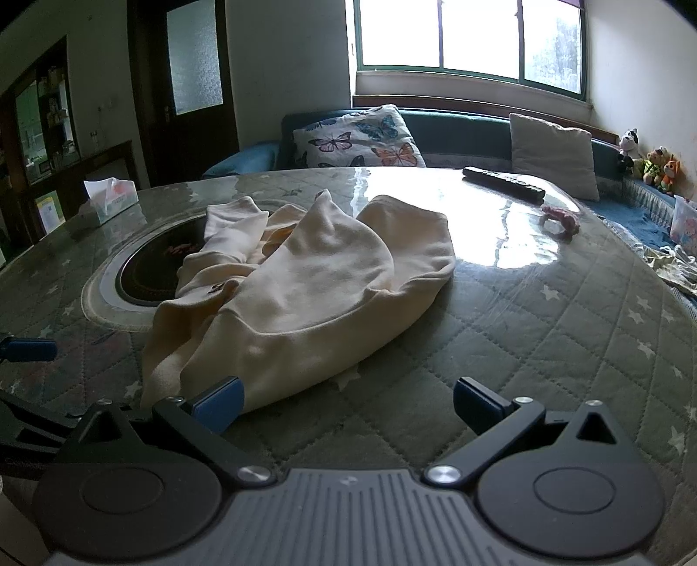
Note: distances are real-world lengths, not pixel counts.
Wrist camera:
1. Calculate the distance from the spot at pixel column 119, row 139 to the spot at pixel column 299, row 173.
About 2355 millimetres.
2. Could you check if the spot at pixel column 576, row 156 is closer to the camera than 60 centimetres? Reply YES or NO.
NO
